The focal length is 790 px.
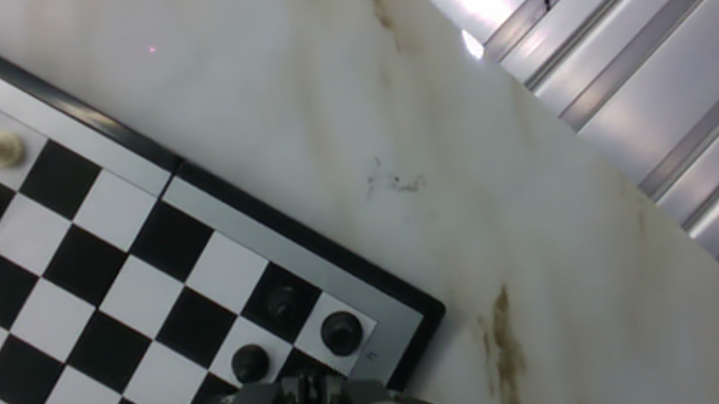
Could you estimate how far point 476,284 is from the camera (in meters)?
0.303

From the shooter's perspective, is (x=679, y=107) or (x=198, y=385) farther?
(x=679, y=107)

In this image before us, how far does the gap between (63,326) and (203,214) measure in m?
0.064

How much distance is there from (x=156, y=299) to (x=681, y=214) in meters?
0.200

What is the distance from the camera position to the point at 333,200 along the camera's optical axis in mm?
300

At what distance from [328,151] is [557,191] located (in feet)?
0.291

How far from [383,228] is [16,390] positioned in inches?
5.71

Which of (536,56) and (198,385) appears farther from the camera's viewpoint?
(536,56)

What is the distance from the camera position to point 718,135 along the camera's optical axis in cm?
31.0

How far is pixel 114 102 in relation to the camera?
296 mm

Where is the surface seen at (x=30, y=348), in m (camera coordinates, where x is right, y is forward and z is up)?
(-0.118, 0.281, -0.053)

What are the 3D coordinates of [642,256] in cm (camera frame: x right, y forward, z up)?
(10.7, 30.6, -2.0)

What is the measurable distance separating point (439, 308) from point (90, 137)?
141mm

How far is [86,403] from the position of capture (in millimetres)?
282

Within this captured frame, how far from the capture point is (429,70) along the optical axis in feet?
0.991

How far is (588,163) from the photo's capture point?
30.5cm

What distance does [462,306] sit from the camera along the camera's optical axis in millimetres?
303

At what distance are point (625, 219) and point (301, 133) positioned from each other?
12.7 cm

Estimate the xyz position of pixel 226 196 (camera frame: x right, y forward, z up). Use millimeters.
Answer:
(-48, 284, 2)

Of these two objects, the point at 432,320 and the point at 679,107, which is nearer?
the point at 432,320

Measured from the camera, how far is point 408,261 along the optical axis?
0.302 metres
